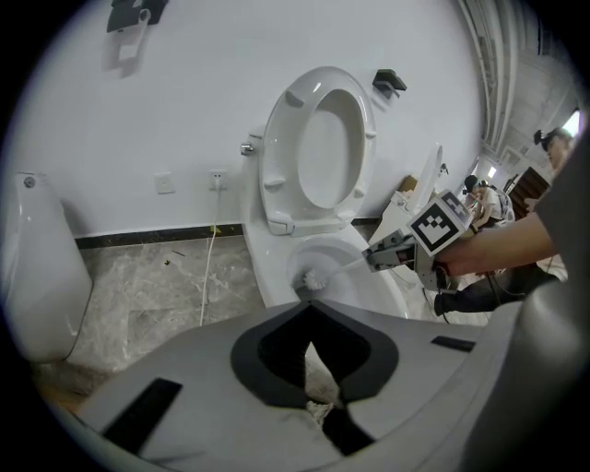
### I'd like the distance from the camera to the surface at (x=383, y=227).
approximately 101.6 centimetres

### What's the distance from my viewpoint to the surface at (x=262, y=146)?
approximately 24.7 centimetres

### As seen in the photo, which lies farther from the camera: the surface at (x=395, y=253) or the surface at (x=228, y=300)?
the surface at (x=228, y=300)

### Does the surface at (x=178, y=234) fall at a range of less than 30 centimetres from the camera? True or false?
false

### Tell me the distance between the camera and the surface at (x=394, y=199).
approximately 89.8 centimetres

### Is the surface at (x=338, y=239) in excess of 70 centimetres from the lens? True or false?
false

